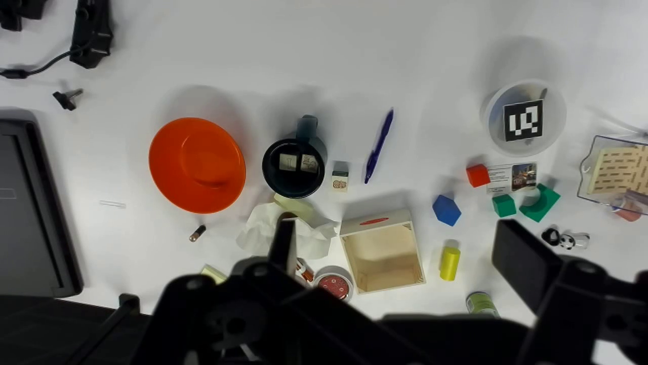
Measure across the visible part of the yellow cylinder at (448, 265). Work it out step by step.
Real size ≈ 6.5 cm
Opposite edges: (446, 280), (452, 247)
Size in pixels = √((452 − 446)² + (280 − 247)²) = 34 px
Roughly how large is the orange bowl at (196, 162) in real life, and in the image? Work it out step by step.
Real size ≈ 18.4 cm
Opposite edges: (160, 129), (233, 202)
Size in pixels = √((233 − 160)² + (202 − 129)²) = 103 px
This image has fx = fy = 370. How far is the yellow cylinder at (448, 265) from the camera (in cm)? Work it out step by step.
Depth = focal length × real size ÷ size in pixels = 370 × 6.5 ÷ 34 = 70.7 cm
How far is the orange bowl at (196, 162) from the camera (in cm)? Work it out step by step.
Depth = focal length × real size ÷ size in pixels = 370 × 18.4 ÷ 103 = 66.1 cm
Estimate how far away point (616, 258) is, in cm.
69.9
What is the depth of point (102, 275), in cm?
84.8
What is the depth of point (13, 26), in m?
0.65
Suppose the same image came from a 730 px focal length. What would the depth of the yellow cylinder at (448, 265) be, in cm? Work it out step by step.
Depth = focal length × real size ÷ size in pixels = 730 × 6.5 ÷ 34 = 139.6 cm
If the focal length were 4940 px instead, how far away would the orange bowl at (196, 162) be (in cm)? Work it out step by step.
Depth = focal length × real size ÷ size in pixels = 4940 × 18.4 ÷ 103 = 882.5 cm
